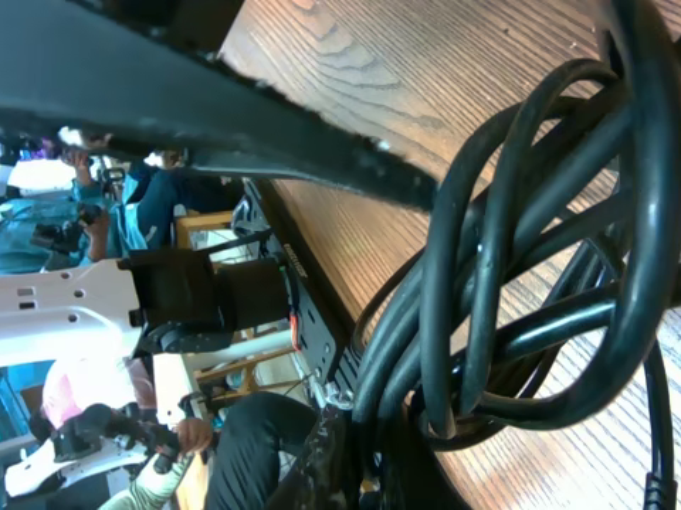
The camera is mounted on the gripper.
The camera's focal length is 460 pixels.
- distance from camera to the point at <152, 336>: 35.2 centimetres
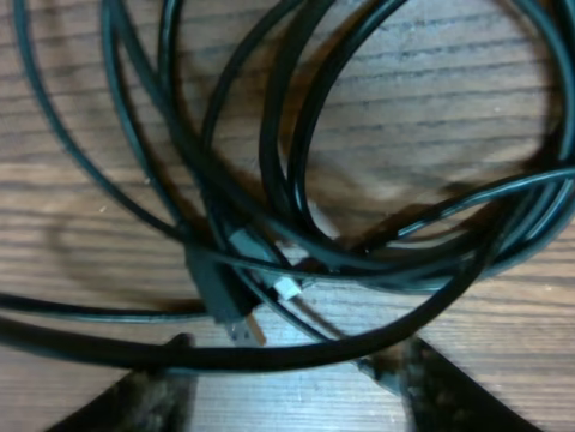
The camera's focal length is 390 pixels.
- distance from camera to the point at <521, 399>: 15.6 centimetres
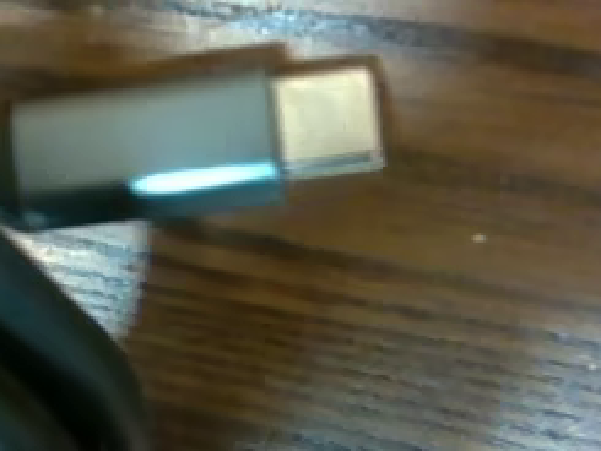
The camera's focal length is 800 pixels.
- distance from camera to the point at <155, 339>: 8.1 centimetres
